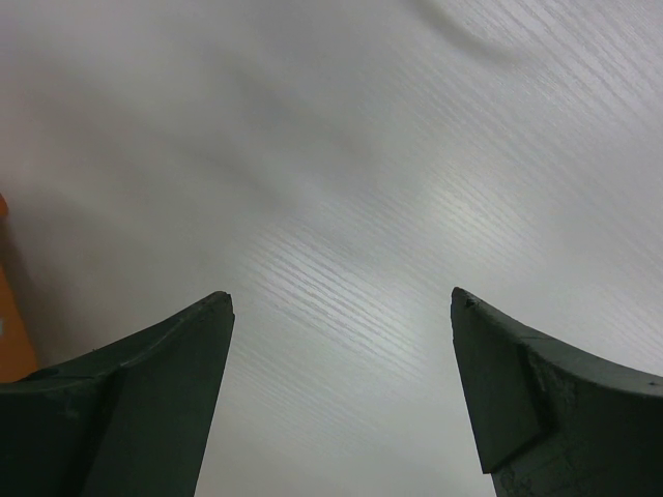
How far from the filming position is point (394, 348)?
9.00 inches

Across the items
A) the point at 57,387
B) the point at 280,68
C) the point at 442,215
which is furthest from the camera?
the point at 442,215

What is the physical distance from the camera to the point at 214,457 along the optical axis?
26.4 centimetres

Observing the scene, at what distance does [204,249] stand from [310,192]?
0.208ft

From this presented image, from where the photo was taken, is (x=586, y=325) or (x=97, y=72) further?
(x=586, y=325)

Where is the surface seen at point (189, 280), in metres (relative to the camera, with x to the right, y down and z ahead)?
(-0.079, 0.017, 0.217)

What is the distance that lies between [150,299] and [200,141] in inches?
3.67

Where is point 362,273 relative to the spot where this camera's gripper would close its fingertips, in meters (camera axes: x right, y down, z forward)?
(0.012, -0.006, 0.063)

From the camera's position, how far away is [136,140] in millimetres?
190

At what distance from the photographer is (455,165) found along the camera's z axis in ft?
0.624

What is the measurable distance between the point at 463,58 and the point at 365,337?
0.147 metres

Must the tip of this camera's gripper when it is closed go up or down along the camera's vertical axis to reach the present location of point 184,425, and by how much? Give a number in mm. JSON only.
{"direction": "down", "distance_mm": 27}

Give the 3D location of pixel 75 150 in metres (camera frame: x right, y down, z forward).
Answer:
(-0.126, -0.048, 0.193)

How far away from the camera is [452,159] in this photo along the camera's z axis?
0.621 ft

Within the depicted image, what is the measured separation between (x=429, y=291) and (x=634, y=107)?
0.411ft

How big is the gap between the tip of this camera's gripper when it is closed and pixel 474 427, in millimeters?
60

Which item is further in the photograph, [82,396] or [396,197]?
[396,197]

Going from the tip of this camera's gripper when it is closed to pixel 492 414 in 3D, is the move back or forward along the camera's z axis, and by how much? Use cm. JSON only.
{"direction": "back", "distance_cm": 4.4}

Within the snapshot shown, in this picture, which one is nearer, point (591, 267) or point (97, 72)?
point (97, 72)

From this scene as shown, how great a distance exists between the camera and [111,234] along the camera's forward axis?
20.8 cm

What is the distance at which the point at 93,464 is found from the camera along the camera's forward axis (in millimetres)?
68

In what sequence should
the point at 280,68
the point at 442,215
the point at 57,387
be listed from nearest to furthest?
the point at 57,387 → the point at 280,68 → the point at 442,215

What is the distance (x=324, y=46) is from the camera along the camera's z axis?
6.82 inches

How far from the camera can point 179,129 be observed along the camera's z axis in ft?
0.617

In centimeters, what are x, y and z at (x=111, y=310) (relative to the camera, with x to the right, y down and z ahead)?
(-12.6, 3.4, 22.5)

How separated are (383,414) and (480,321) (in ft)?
0.508

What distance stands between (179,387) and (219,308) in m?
0.035
